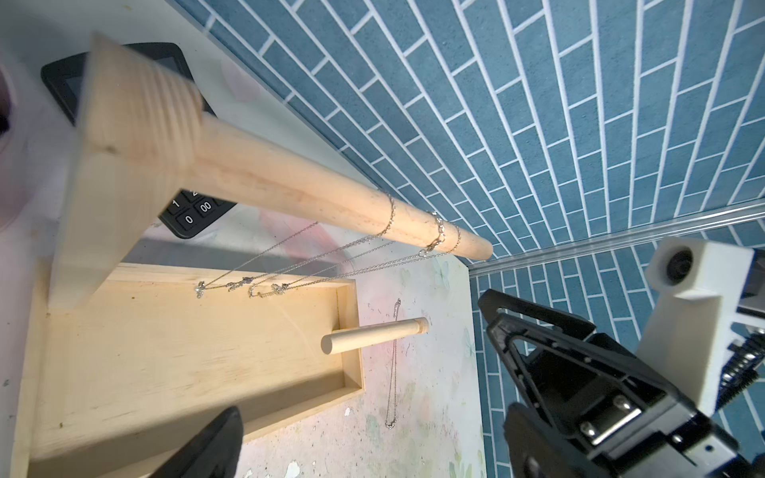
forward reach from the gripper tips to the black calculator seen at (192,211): 20.1 cm
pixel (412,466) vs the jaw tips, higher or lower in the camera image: lower
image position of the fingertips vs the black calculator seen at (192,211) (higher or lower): lower
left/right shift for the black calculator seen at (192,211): left 18.4 cm
